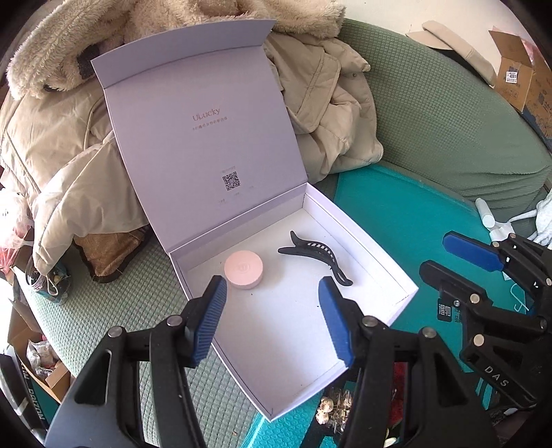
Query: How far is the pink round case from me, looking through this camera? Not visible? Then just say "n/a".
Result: 26.5 centimeters
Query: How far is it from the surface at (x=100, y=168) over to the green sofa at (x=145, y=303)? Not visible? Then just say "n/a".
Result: 19.4 centimeters
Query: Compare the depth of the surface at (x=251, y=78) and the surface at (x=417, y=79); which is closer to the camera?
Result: The surface at (x=251, y=78)
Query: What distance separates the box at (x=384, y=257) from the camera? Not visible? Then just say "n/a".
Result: 24.3 centimeters
